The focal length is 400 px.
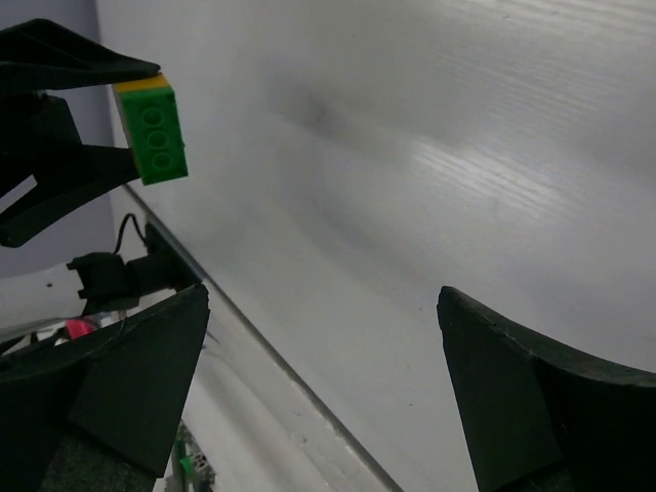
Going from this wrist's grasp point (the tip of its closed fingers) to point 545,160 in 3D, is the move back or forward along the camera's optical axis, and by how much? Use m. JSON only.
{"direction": "forward", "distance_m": 0.060}

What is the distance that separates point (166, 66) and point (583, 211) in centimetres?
50.1

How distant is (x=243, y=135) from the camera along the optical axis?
41.6 centimetres

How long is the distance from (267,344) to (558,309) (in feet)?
1.20

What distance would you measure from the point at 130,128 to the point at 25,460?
0.23 meters

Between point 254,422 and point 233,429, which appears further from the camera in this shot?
point 233,429

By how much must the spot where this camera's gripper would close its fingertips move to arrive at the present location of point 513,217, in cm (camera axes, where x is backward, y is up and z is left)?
(-8.1, 3.3, -10.7)

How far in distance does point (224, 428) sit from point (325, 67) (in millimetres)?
668

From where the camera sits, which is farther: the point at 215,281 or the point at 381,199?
the point at 215,281

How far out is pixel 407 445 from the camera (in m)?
0.36

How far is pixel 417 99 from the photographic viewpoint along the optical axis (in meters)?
0.26

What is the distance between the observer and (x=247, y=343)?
53.8 cm

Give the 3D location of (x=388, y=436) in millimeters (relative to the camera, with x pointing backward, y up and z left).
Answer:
(-373, -179, -49)

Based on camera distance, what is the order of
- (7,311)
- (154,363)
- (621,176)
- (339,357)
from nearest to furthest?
(154,363) < (621,176) < (339,357) < (7,311)

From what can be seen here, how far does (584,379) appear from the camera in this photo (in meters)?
0.06

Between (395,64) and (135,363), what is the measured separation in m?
0.24

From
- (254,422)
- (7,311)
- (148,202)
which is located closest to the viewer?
(7,311)

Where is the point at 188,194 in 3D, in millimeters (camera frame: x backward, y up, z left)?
(-561, 69, 207)

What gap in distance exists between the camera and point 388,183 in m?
0.29

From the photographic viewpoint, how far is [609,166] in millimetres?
189

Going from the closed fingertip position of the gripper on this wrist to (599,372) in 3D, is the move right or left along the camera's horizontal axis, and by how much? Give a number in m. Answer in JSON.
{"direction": "right", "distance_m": 0.051}

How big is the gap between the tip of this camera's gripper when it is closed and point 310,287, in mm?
254

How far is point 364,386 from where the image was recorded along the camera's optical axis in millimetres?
380

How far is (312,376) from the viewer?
1.469ft

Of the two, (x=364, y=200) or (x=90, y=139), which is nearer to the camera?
(x=364, y=200)

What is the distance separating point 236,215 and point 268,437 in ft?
1.13

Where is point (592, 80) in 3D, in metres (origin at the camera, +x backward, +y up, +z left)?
(-0.185, 0.076, -0.119)
